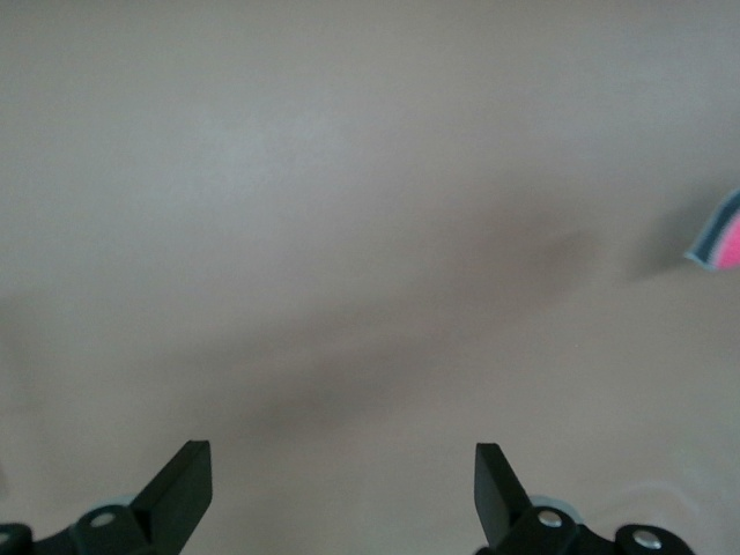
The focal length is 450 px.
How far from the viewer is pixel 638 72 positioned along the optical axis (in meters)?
0.602

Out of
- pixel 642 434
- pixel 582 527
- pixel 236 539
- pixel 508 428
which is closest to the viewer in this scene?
pixel 582 527

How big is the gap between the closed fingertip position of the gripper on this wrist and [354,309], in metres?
0.403

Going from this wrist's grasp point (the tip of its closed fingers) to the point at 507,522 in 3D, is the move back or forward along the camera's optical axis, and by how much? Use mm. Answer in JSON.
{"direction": "back", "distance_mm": 49}

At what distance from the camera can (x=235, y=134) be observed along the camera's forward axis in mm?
510

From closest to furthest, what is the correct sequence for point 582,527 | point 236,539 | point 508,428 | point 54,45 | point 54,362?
point 582,527 → point 54,45 → point 54,362 → point 236,539 → point 508,428

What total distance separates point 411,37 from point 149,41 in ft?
0.965

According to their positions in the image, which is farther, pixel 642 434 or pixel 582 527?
pixel 642 434

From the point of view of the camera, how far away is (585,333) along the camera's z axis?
2.101ft

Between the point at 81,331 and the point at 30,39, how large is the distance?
1.012 ft

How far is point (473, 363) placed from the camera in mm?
610

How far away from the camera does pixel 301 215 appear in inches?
21.15

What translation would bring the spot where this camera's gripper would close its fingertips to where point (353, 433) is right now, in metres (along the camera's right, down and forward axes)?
(-0.016, 0.135, 0.423)

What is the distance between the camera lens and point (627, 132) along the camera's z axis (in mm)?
611

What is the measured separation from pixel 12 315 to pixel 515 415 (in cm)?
63.4

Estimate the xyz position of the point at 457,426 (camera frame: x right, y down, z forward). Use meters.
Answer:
(0.116, 0.198, 0.618)

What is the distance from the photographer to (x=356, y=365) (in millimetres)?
576

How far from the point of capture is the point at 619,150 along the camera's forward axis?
612 mm

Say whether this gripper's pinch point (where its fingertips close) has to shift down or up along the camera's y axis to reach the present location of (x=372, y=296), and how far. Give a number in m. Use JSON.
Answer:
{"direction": "up", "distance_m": 0.044}

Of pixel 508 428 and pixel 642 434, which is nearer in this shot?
pixel 508 428

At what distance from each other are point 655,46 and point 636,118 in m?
0.096

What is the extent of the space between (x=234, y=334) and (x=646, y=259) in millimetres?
582

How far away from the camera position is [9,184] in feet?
1.544

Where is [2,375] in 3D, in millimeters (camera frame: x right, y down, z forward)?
(-411, 103, 493)

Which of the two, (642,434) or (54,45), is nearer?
(54,45)

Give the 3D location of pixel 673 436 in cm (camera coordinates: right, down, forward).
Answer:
(47.1, 24.2, 69.7)

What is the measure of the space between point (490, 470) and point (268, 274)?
1.450ft
